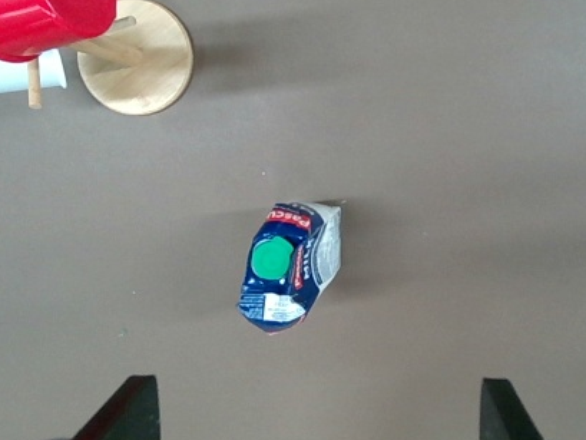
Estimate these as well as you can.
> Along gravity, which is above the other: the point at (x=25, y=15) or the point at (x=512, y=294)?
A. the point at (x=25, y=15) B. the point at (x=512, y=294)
A.
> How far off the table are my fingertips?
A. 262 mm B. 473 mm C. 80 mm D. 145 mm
B.
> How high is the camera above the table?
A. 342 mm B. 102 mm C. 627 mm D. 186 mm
C.
